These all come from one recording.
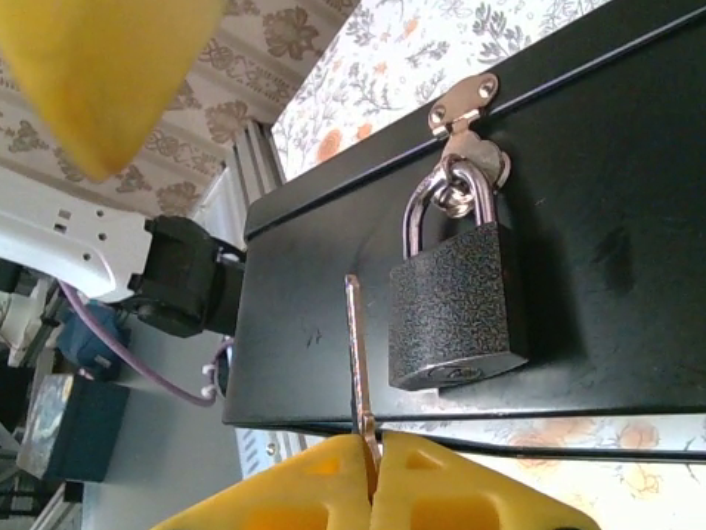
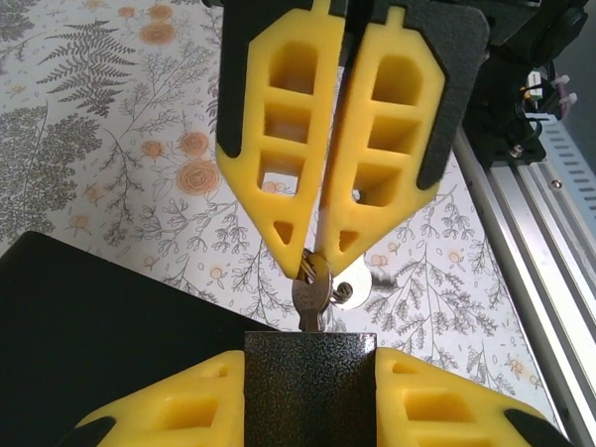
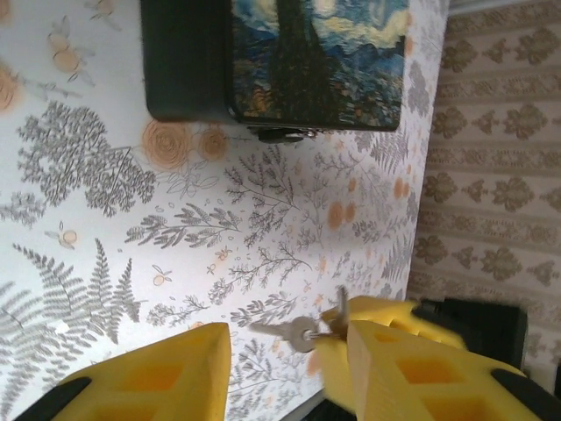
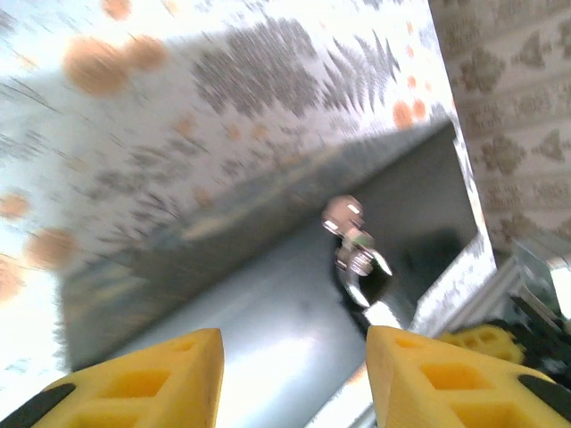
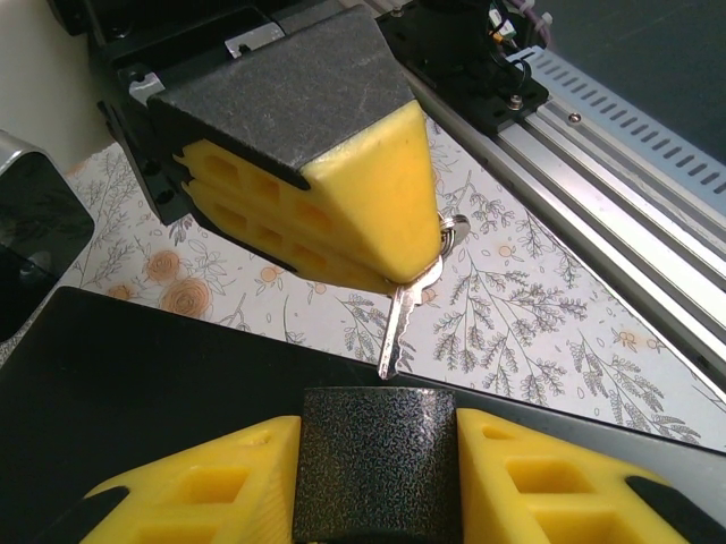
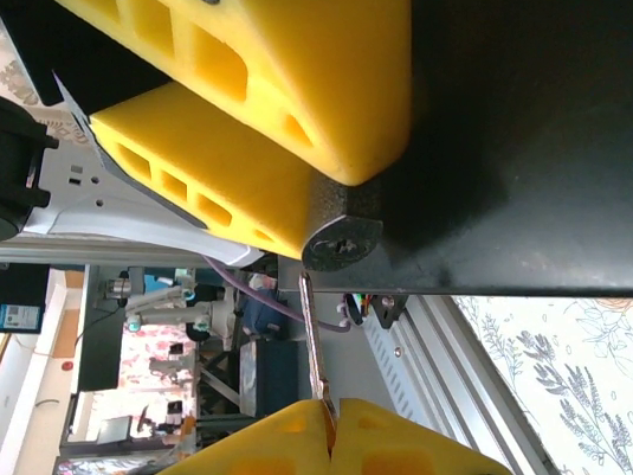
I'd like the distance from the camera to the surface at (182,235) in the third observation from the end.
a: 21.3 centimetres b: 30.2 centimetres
b: 30.2 centimetres
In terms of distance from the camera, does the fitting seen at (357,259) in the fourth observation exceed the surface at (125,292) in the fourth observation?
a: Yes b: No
b: No
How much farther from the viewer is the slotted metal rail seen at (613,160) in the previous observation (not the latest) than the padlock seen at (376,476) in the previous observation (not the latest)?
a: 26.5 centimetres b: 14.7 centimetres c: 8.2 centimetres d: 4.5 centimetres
a: 26.5 centimetres
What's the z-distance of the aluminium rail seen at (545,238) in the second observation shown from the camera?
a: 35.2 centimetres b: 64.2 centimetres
a: 35.2 centimetres
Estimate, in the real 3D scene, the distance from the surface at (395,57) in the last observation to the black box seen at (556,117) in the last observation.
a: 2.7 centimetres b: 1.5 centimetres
a: 2.7 centimetres
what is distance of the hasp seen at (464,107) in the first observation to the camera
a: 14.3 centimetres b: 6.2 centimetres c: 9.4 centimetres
a: 14.3 centimetres
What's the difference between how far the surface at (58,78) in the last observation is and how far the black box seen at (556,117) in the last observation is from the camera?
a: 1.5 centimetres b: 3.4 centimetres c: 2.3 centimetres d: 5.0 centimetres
d: 5.0 centimetres
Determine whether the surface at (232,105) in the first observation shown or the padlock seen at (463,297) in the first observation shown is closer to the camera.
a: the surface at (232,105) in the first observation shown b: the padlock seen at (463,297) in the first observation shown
b: the padlock seen at (463,297) in the first observation shown
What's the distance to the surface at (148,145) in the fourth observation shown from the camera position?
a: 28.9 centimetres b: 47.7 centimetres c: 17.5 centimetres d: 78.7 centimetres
a: 28.9 centimetres
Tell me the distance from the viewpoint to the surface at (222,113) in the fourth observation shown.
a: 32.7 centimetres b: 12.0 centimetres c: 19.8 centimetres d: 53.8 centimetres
a: 32.7 centimetres
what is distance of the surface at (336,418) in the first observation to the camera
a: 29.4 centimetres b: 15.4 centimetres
b: 15.4 centimetres
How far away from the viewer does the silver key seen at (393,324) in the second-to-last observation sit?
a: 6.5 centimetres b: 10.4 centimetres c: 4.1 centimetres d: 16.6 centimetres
b: 10.4 centimetres
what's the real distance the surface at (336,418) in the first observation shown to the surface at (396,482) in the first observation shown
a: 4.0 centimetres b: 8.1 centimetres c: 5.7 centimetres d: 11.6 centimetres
b: 8.1 centimetres
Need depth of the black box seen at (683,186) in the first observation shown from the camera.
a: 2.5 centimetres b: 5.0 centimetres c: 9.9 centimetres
c: 9.9 centimetres
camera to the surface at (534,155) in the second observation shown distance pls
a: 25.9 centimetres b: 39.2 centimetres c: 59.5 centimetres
b: 39.2 centimetres
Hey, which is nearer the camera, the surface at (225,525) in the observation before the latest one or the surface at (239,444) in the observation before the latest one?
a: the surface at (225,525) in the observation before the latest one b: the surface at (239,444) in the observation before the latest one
a: the surface at (225,525) in the observation before the latest one
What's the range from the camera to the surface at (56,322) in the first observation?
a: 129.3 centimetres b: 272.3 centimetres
a: 129.3 centimetres
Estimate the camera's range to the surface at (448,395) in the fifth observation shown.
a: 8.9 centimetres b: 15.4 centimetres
a: 8.9 centimetres
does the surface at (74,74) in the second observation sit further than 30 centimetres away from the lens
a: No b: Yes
b: Yes
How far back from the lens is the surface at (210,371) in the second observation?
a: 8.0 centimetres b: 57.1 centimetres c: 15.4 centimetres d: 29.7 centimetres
a: 8.0 centimetres
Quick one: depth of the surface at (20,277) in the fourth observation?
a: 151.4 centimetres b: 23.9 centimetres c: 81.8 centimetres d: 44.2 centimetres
b: 23.9 centimetres
